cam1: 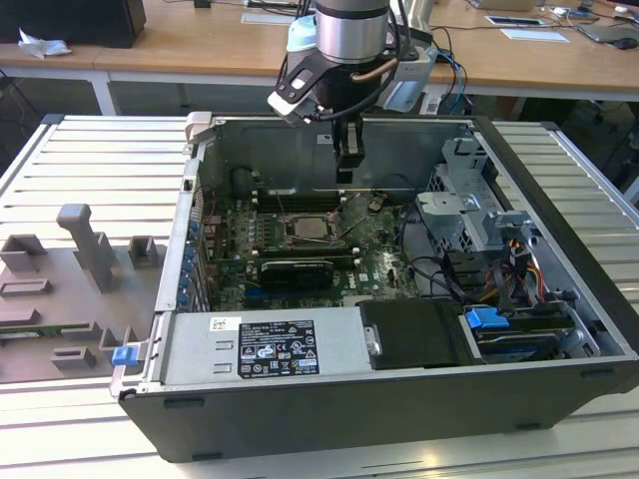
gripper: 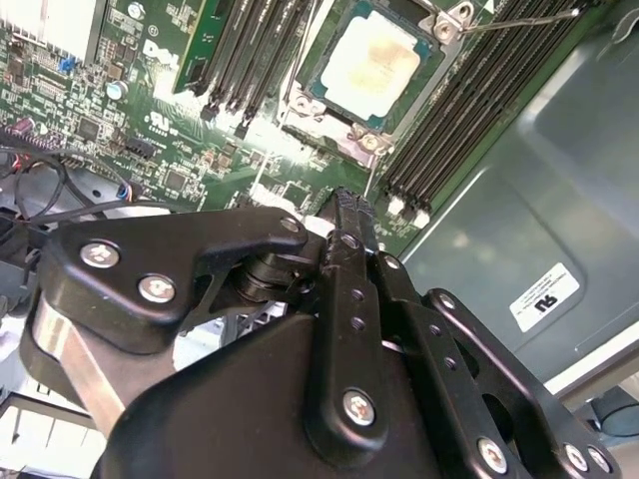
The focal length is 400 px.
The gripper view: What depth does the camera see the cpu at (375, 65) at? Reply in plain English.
The estimated depth of the cpu at (375, 65) from the camera is 8.3 inches.
